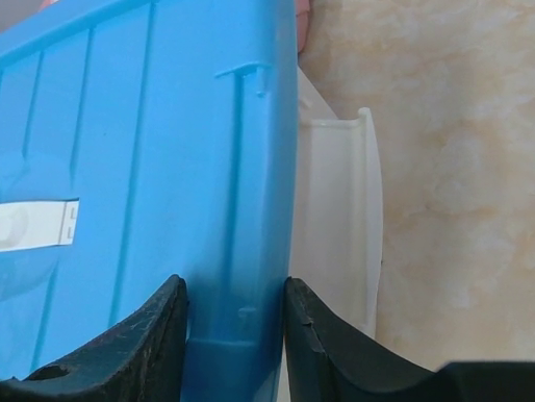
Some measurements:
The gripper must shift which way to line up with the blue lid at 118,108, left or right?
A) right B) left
B)
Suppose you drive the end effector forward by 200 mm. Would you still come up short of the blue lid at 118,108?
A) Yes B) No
B)
